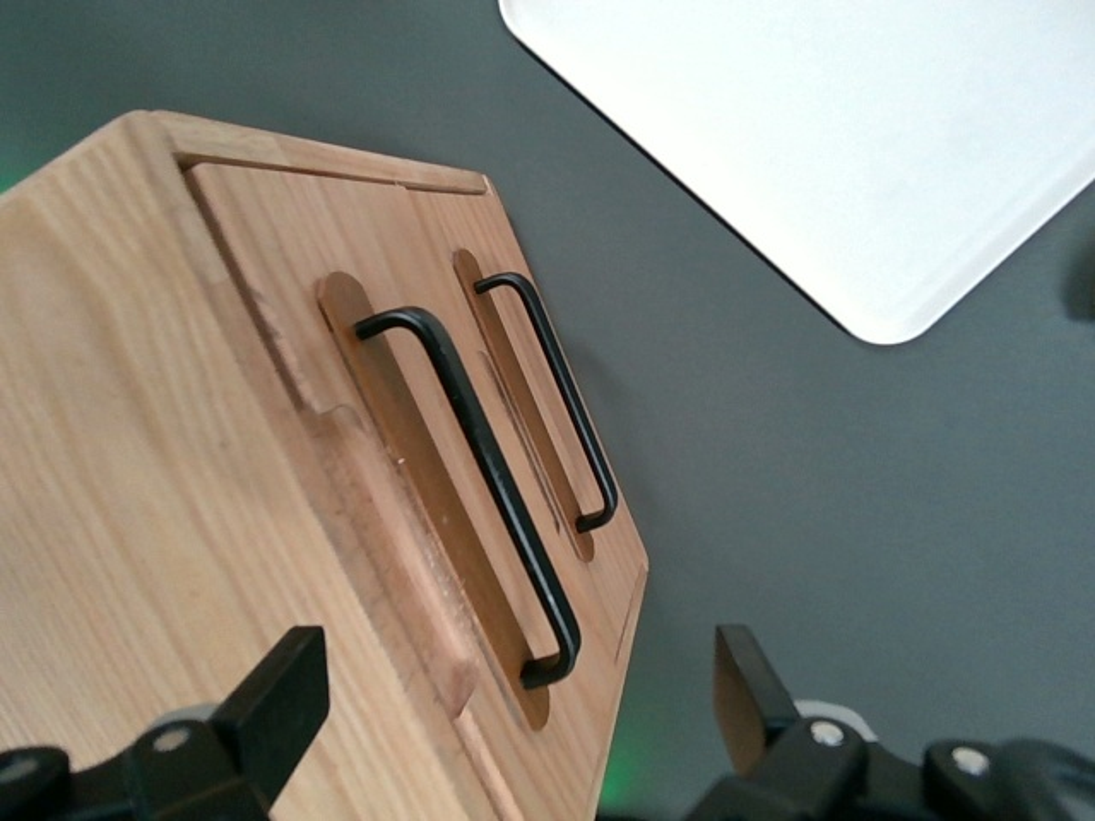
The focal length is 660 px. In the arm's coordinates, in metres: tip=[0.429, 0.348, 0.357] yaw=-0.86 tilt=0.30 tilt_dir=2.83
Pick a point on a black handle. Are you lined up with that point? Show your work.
Black handle: at (541, 671)
Spot straight below the gripper: (670, 345)
Gap right in the image ≈ -0.025 m
Gap up in the image ≈ -0.088 m
Image right, in the arm's axes = (cos(yaw), sin(yaw)) = (cos(-0.86), sin(-0.86)) = (0.652, -0.758)
Image up, in the arm's axes = (-sin(yaw), cos(yaw)) = (0.758, 0.652)
Move = gap right × image right + gap up × image up = -0.025 × (0.652, -0.758) + (-0.088) × (0.758, 0.652) = (-0.083, -0.038) m
Goal = tip + move = (0.429, 0.348) + (-0.083, -0.038) = (0.346, 0.310) m
Distance to move = √((-0.083)² + (-0.038)²) = 0.091 m
Lined up (within 0.02 m)? 0.091 ≥ 0.02, so no
